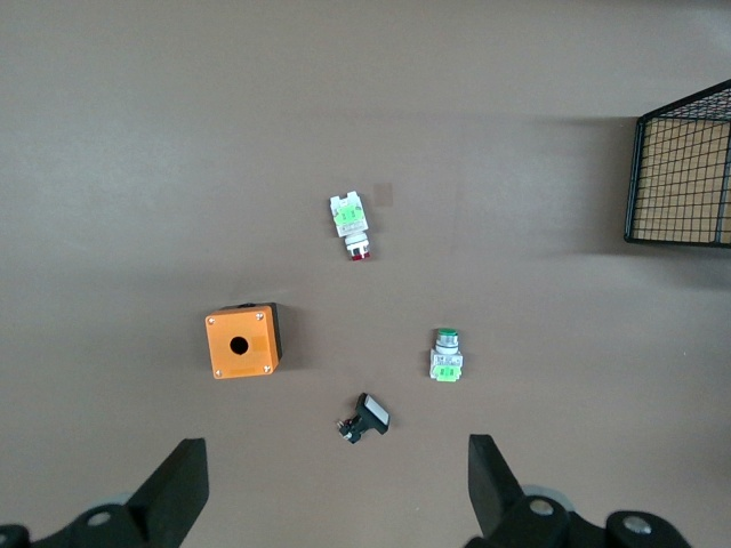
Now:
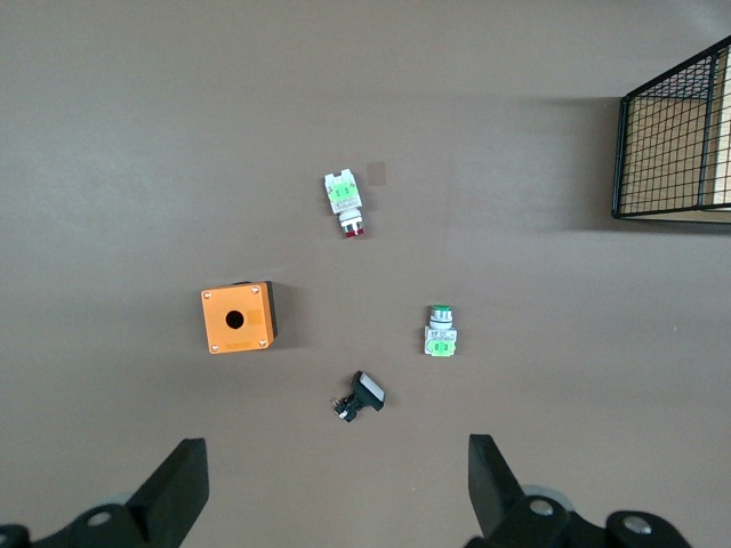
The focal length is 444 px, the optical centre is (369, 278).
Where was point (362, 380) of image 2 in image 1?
[367, 404]
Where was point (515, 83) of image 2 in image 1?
[528, 102]
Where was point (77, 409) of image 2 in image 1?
[82, 427]
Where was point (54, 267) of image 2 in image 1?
[57, 287]
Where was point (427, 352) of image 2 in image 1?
[433, 376]
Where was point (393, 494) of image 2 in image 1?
[396, 514]
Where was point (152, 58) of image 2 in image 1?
[154, 75]
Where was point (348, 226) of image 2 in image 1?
[355, 250]
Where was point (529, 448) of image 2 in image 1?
[533, 470]
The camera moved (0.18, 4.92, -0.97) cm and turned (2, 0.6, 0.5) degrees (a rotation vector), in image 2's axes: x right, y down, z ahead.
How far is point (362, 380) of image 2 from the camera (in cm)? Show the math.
Same point in image 1: (367, 404)
Lens distortion: small
Corrected for the turn = (367, 404) rotated by (-2, -0.6, -0.5) degrees = (363, 421)
Parallax in y = 421 − 380 = 41 px
Pixels from centre = 421 − 278 = 143 px
Depth = (focal length × move down − pixels from centre × move ahead) ÷ parallax = (444 × 4.92 − 143 × (-0.97)) ÷ 41 = (2184.48 − (-138.71)) ÷ 41 = 2323.19 ÷ 41 = 56.7 cm
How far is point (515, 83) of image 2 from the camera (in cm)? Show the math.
Same point in image 1: (528, 102)
Lens distortion: small
Corrected for the turn = (528, 102) rotated by (-2, -0.6, -0.5) degrees = (519, 119)
Parallax in y = 119 − 83 = 36 px
Pixels from centre = 119 − 278 = -159 px
Depth = (focal length × move down − pixels from centre × move ahead) ÷ parallax = (444 × 4.92 − (-159) × (-0.97)) ÷ 36 = (2184.48 − 154.23) ÷ 36 = 2030.25 ÷ 36 = 56.4 cm
